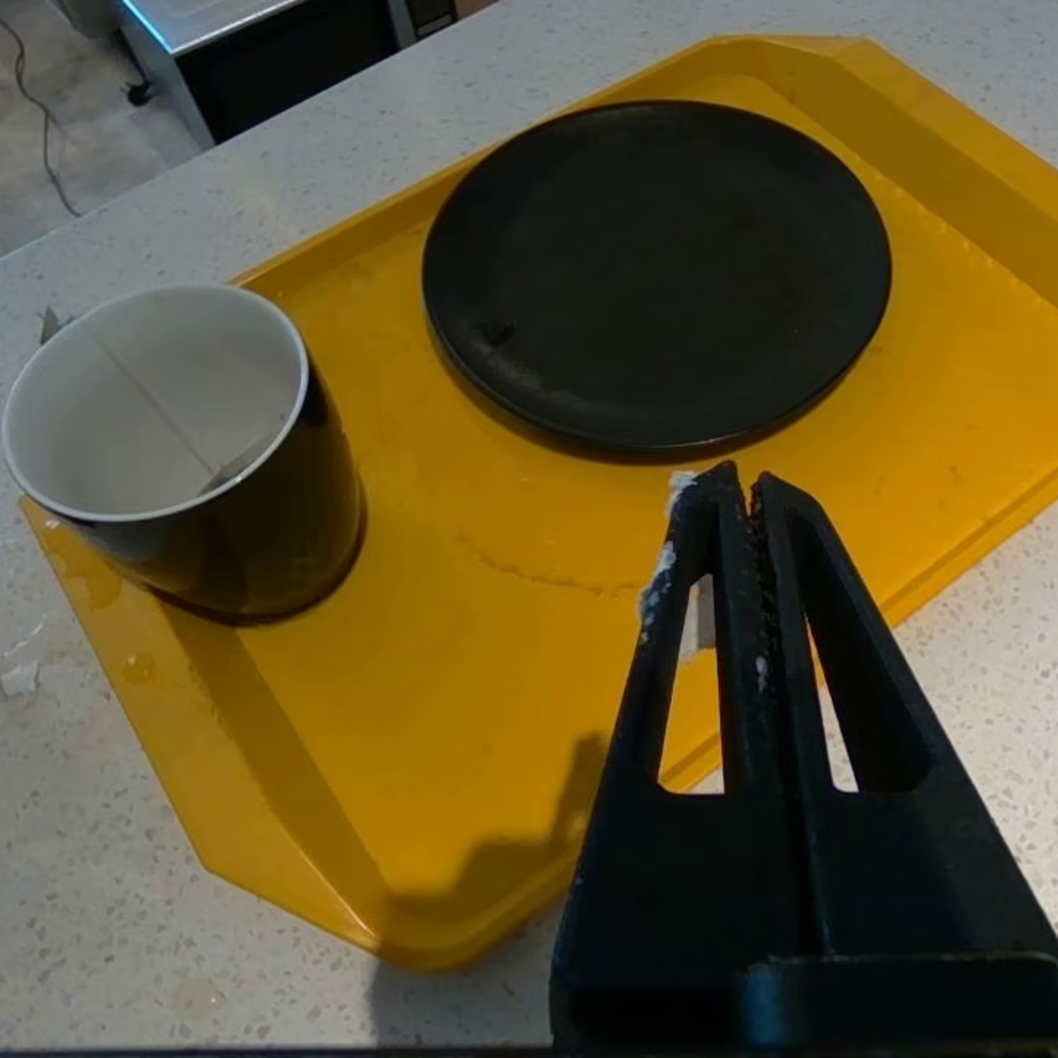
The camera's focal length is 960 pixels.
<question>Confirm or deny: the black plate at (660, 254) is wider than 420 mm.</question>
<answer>no</answer>
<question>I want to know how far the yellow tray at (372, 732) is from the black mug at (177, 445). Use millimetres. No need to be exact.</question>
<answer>123 mm</answer>
